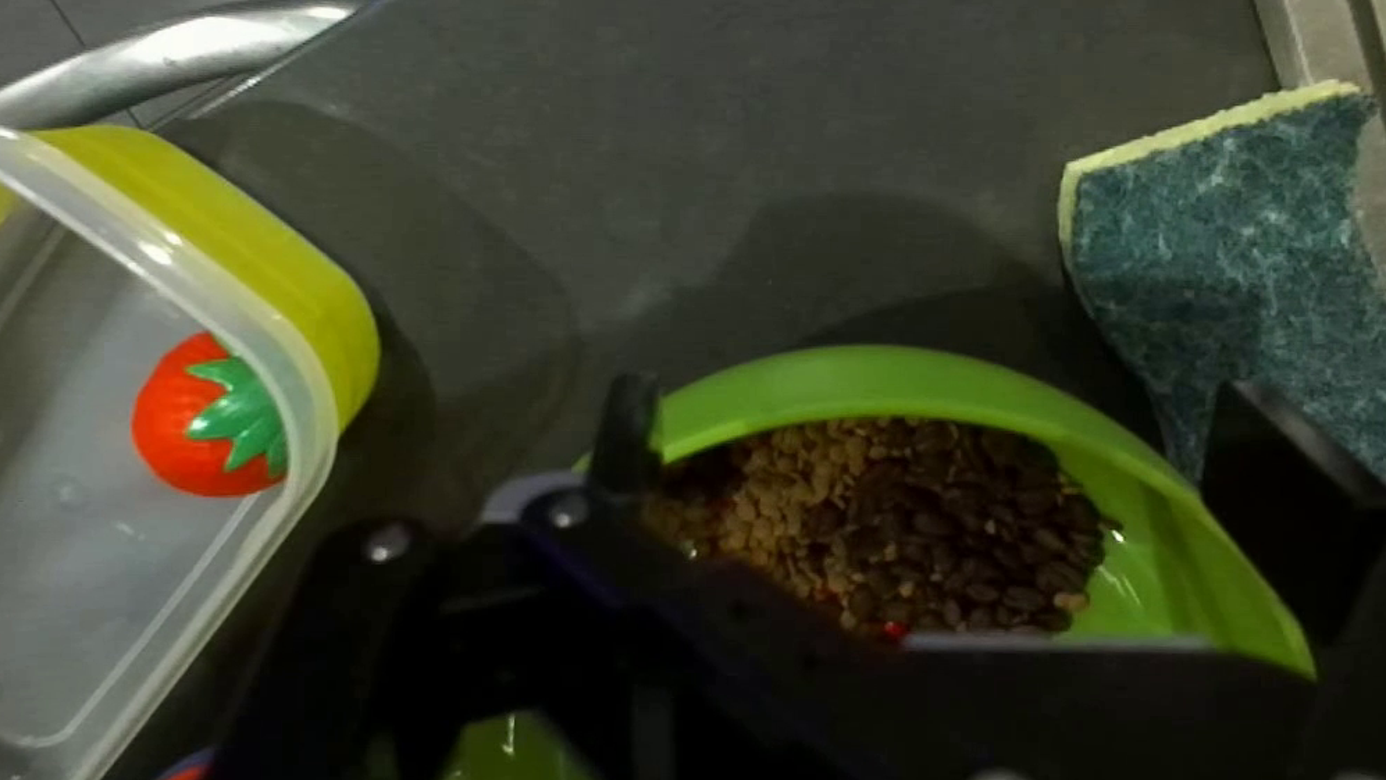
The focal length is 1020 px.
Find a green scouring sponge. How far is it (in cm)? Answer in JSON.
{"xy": [1215, 255], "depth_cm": 24.3}
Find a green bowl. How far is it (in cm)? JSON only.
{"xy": [1178, 584], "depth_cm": 23.5}
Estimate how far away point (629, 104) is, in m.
0.26
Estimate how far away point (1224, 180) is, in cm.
23.6
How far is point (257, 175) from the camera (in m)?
0.27
